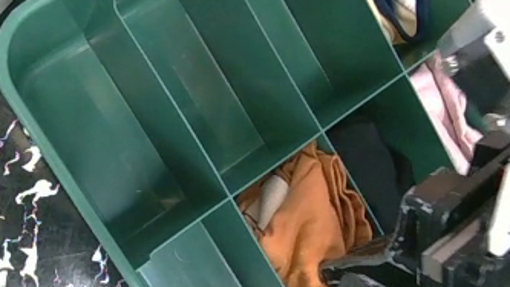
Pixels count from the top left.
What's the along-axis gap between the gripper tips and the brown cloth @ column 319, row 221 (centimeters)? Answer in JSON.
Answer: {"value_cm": 10.7}
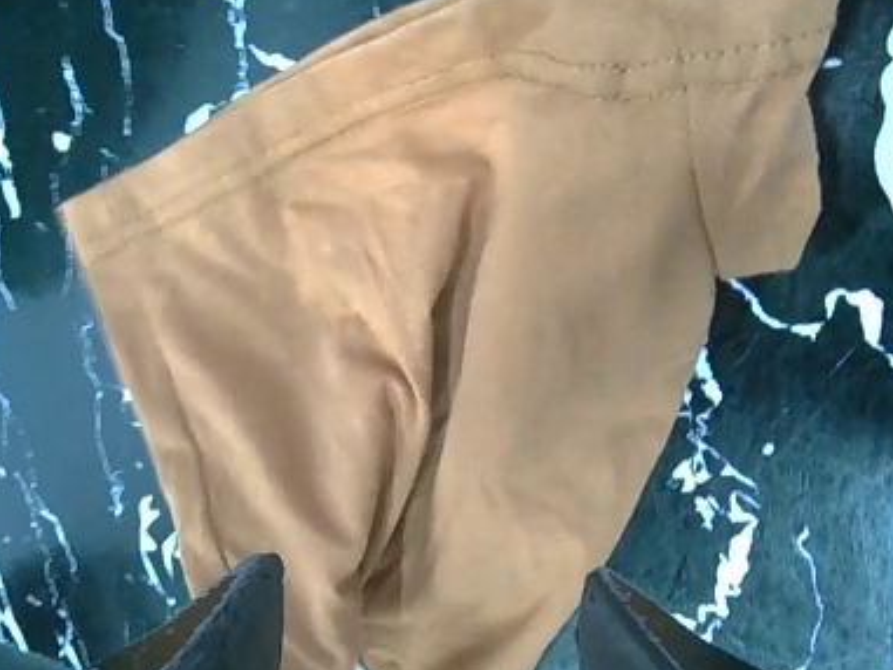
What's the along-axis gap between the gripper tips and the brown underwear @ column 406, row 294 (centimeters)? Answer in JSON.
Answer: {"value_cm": 8.0}
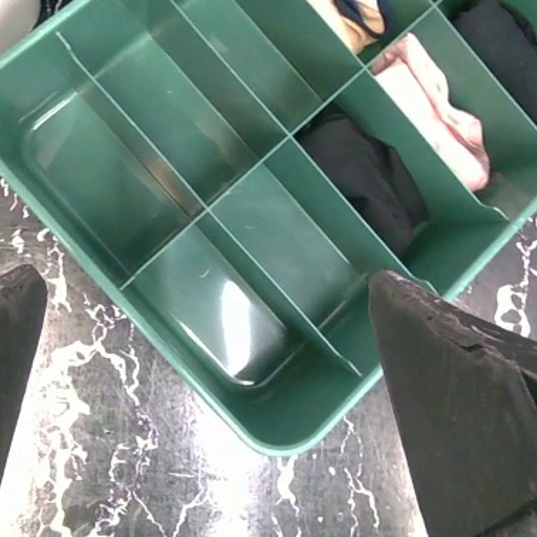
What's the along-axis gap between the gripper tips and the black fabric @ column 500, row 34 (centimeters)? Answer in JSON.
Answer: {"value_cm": 20.3}
